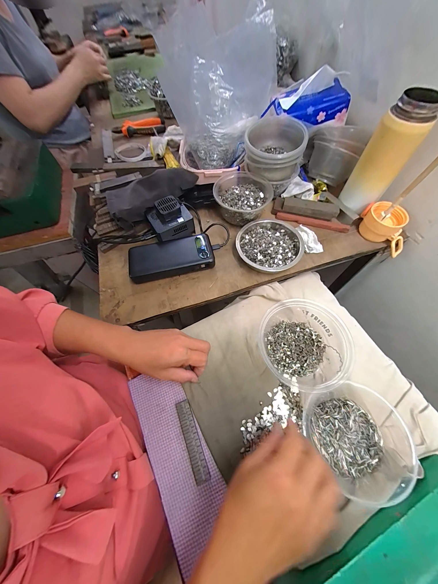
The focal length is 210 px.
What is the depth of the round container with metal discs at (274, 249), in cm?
39.9
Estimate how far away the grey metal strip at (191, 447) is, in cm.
28.6
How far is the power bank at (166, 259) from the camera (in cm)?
39.2
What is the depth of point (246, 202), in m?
0.41
